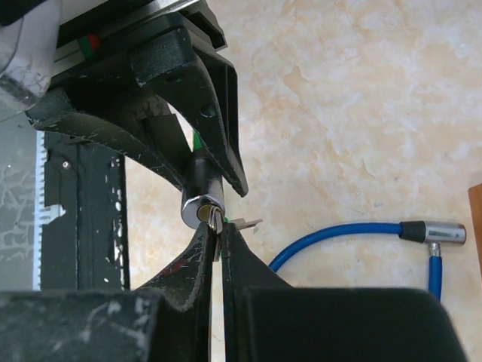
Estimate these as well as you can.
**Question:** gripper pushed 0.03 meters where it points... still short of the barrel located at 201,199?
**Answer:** No

